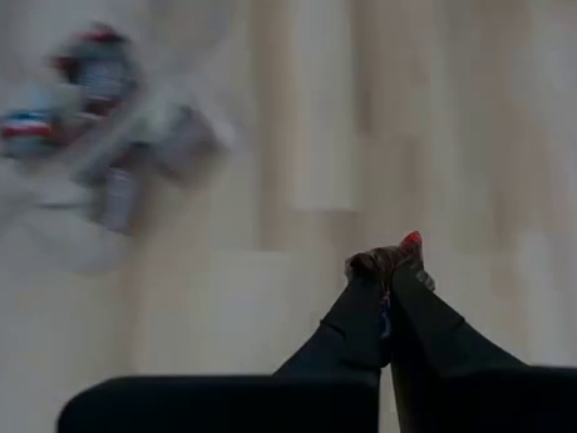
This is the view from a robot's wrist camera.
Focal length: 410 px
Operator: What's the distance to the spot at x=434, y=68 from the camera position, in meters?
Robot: About 0.284 meters
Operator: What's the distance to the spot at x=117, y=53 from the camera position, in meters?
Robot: About 0.294 meters
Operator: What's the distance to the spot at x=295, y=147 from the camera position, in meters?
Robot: About 0.274 meters
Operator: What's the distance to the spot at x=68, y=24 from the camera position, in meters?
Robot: About 0.319 meters
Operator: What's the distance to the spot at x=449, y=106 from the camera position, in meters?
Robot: About 0.274 meters
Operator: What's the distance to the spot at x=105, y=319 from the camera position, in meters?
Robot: About 0.251 meters
